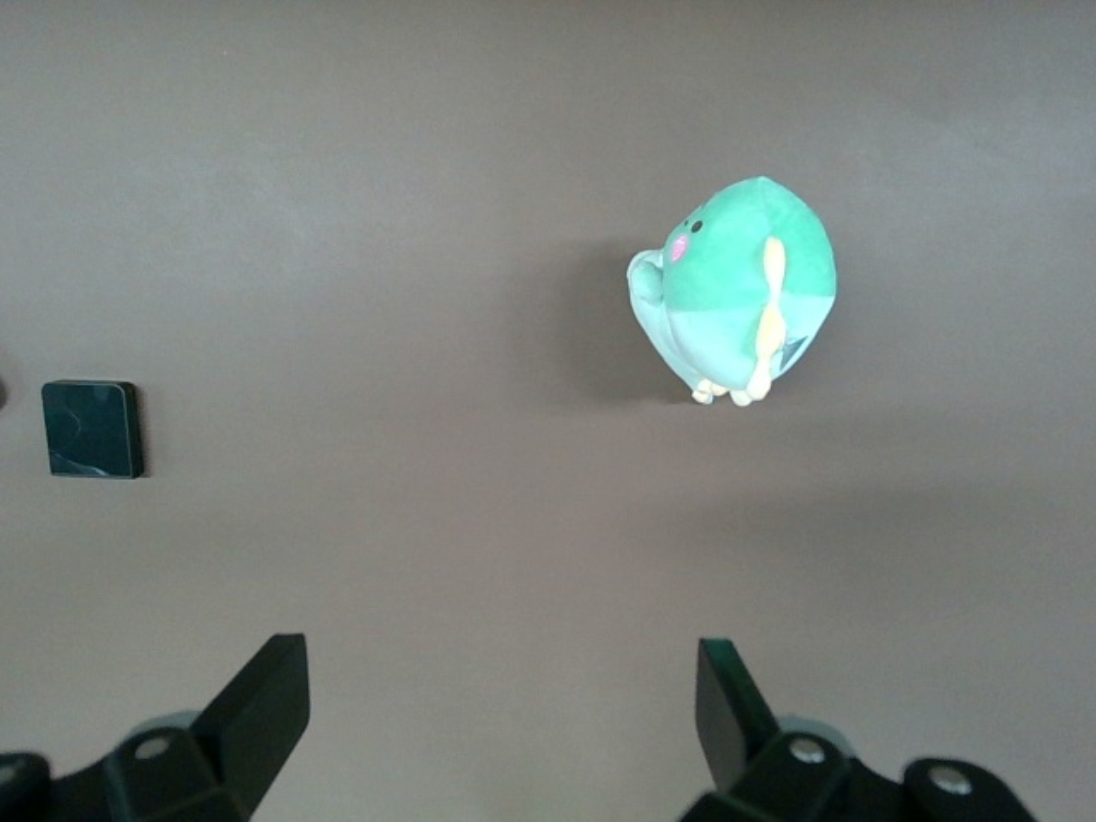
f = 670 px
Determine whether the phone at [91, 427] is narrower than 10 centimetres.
Yep
